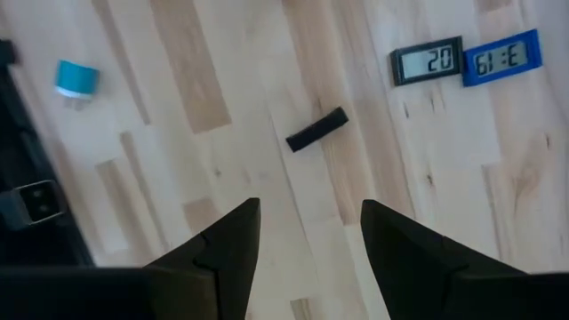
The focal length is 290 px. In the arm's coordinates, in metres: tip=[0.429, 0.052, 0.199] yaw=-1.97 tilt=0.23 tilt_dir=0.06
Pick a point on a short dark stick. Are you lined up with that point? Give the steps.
Short dark stick: pixel (317, 130)
Spot straight below the gripper: (315, 149)
Offset right in the image ≈ 0.002 m
Offset up in the image ≈ 0.023 m
Image right, in the arm's axes = (cos(yaw), sin(yaw)) = (cos(-1.97), sin(-1.97)) = (-0.389, -0.921)
Image up, in the arm's axes = (-sin(yaw), cos(yaw)) = (0.921, -0.389)
Move = offset right × image right + offset up × image up = 0.002 × (-0.389, -0.921) + 0.023 × (0.921, -0.389) = (0.020, -0.011) m
New position = tip + move = (0.429, 0.052) + (0.020, -0.011) = (0.449, 0.041) m
Length of the move = √(0.020² + (-0.011)²) = 0.023 m
Lined up (within 0.02 m)? 0.023 ≥ 0.02, so no
